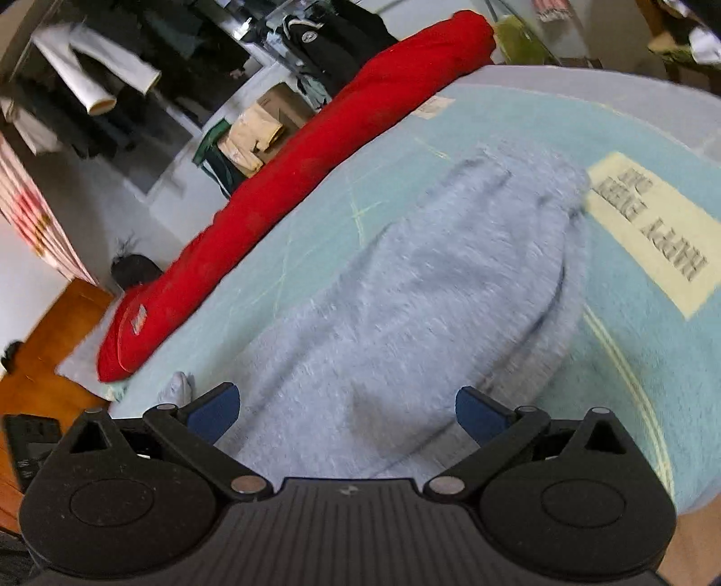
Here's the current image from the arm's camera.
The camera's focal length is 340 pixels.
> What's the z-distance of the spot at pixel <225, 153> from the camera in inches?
Estimated at 69.1 inches.
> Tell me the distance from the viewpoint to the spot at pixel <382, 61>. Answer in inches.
The depth is 27.7 inches.
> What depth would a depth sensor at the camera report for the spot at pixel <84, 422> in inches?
Somewhere near 2.6 inches.
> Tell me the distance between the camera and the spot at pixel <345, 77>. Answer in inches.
Estimated at 49.8 inches.
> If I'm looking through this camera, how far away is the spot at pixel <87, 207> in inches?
Depth: 76.0 inches.
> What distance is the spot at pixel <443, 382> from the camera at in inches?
That's 8.0 inches.
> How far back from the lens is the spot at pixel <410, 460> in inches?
The camera is 7.4 inches from the spot at pixel <410, 460>.
